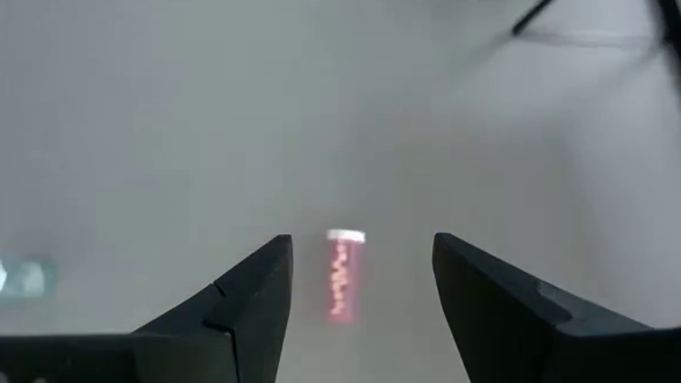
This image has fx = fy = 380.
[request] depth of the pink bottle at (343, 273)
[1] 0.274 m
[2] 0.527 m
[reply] 1
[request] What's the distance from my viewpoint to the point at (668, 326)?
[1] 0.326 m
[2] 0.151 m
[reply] 1
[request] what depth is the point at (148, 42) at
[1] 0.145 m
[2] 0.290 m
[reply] 2
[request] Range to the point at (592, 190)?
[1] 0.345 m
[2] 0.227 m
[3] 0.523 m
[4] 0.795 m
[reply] 1
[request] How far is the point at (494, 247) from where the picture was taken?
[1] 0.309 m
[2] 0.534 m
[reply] 1
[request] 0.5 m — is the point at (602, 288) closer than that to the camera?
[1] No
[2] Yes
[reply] 2
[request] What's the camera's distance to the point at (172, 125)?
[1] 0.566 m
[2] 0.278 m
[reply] 2
